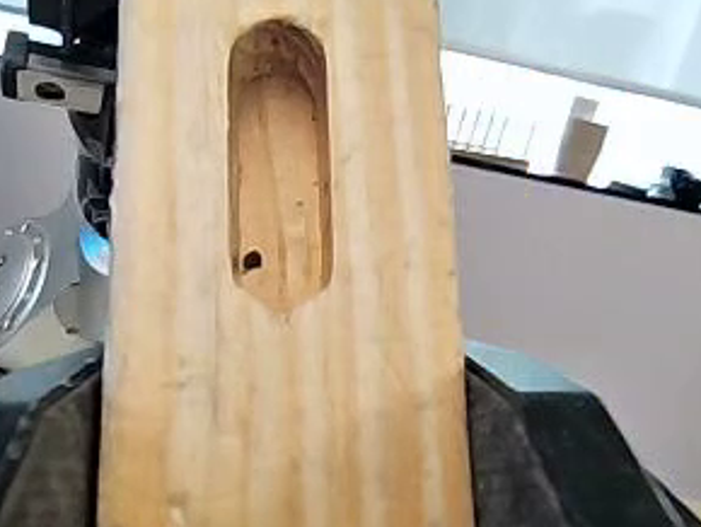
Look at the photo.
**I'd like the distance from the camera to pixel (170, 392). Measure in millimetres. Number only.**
78

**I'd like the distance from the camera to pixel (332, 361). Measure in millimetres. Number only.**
81

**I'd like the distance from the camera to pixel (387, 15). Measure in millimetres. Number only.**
98

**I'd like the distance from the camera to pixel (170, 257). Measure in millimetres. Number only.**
83

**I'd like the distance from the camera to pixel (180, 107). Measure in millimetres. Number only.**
89

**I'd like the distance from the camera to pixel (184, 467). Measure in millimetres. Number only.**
75

